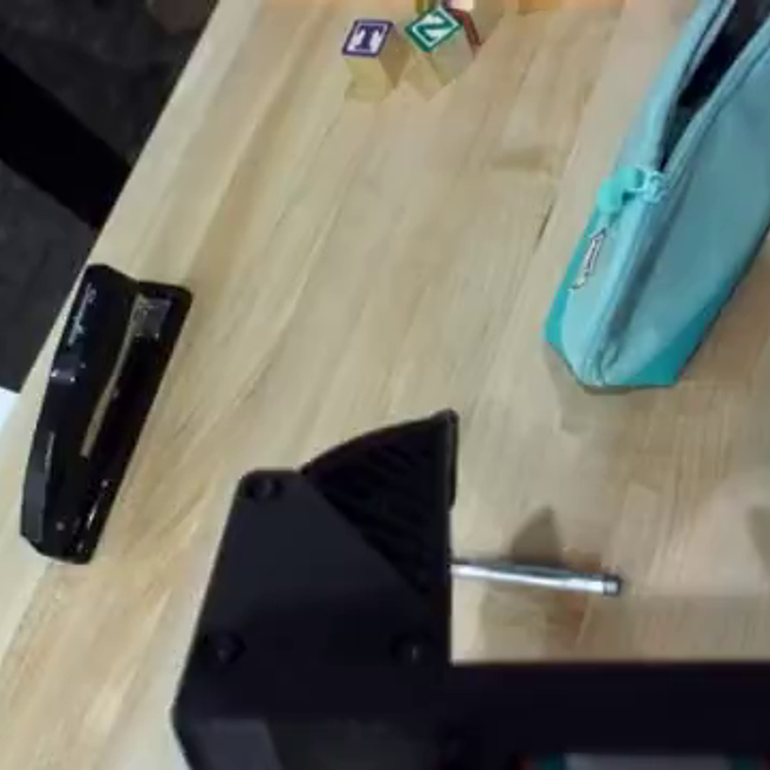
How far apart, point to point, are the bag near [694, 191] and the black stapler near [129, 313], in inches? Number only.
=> 13.2
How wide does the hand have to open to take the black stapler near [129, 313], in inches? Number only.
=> 2.3
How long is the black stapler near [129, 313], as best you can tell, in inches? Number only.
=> 6.7
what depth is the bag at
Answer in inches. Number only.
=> 13.7
